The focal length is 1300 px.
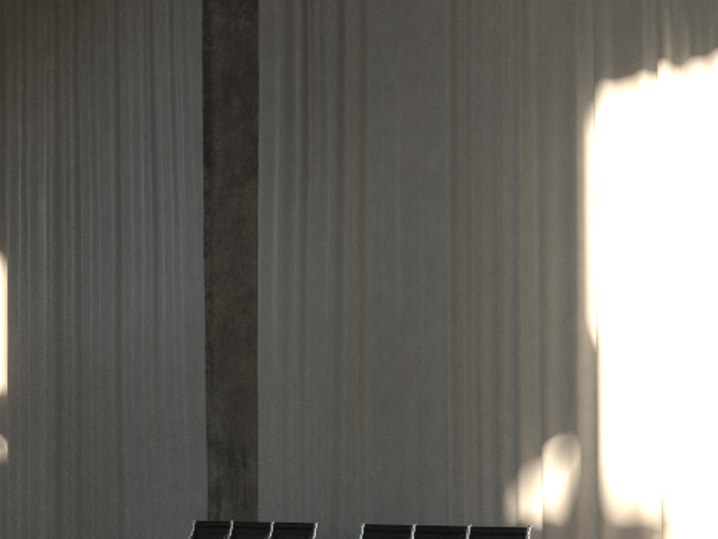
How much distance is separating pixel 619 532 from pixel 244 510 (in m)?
4.77

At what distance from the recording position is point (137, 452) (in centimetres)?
1510

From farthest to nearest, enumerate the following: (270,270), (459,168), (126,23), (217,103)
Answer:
(126,23)
(217,103)
(270,270)
(459,168)

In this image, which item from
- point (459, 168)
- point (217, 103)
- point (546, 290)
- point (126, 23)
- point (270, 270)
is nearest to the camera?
point (546, 290)

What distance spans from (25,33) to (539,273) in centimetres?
920

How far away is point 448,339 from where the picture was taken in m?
12.0

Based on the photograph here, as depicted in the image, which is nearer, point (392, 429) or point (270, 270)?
point (392, 429)

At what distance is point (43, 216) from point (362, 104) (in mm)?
5723

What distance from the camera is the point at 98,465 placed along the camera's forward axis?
51.4ft

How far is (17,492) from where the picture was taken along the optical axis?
55.5 feet

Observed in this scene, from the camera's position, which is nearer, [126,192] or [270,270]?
[270,270]

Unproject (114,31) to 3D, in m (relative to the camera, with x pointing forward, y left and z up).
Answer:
(16.19, 2.96, 2.85)

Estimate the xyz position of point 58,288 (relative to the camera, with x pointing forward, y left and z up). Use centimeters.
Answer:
(1662, 385, -22)

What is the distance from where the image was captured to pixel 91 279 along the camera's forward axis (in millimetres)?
16132

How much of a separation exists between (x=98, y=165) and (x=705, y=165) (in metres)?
8.12

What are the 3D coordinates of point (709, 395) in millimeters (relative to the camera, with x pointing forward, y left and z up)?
(10257, -2659, -977)

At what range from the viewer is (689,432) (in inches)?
407

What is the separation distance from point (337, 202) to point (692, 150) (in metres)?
3.80

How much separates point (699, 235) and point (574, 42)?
206 cm

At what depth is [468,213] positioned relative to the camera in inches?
476

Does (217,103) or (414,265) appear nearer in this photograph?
(414,265)

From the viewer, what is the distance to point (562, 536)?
36.0ft

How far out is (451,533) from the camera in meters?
10.8
